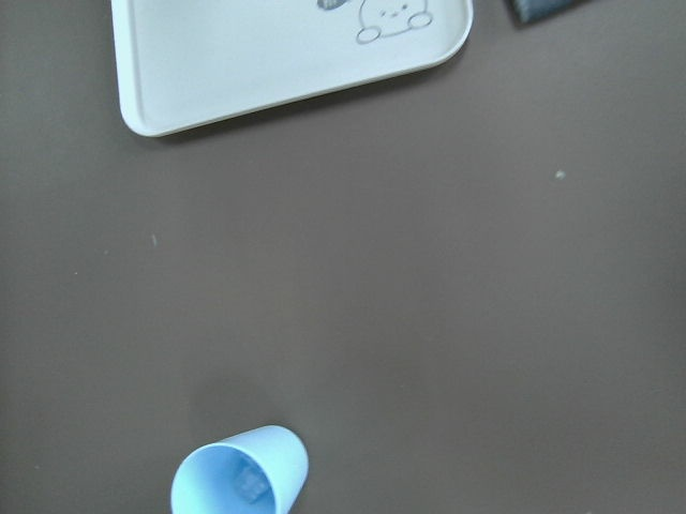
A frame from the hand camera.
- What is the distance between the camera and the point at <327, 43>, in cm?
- Depth: 40.3 centimeters.
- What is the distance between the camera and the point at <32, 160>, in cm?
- Depth: 48.1 centimeters.
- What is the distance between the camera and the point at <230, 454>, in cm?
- Depth: 37.5 centimeters.
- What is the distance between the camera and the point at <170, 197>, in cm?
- Depth: 43.7 centimeters.
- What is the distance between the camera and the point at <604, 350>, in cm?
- Depth: 33.8 centimeters.
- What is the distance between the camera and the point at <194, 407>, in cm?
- Depth: 41.9 centimeters.
